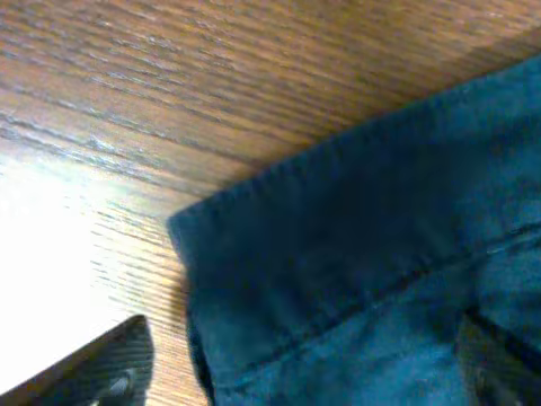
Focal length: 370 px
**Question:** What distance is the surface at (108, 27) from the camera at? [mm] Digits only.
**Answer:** 88

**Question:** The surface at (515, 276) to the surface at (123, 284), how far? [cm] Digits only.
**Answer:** 10.3

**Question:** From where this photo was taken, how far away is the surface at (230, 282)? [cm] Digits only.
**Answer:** 9.2

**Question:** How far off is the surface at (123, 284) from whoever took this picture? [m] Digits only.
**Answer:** 0.105

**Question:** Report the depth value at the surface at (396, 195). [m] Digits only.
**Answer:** 0.083

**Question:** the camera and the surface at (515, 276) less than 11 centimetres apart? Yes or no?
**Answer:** yes

